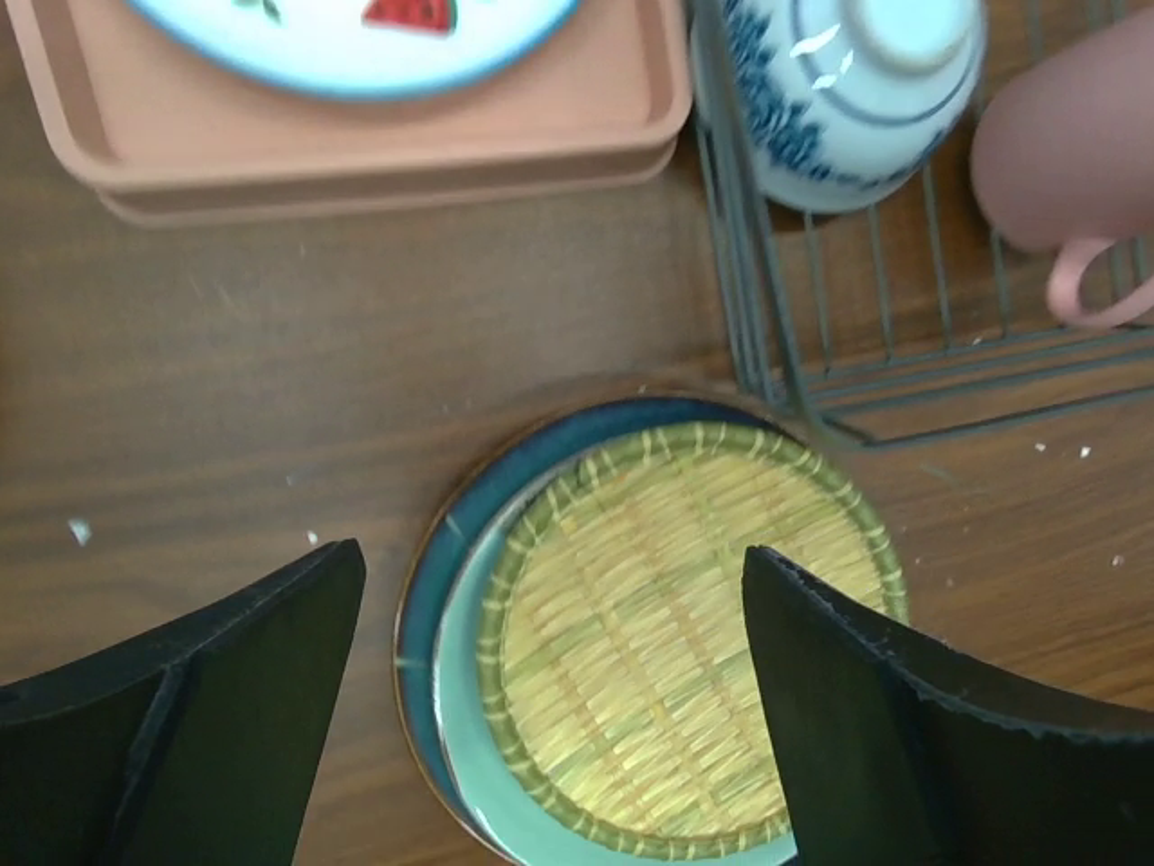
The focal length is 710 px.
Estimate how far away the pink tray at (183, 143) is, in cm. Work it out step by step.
Real size ~ 22.3 cm
Edges: (40, 112), (687, 112)
Apparent size = 687 - 40 = 647 px
Depth = focal length * real size / apparent size = 710 * 22.3 / 647 = 24.5 cm
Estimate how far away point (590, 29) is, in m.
0.276
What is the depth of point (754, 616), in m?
0.134
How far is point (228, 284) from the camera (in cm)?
27.7
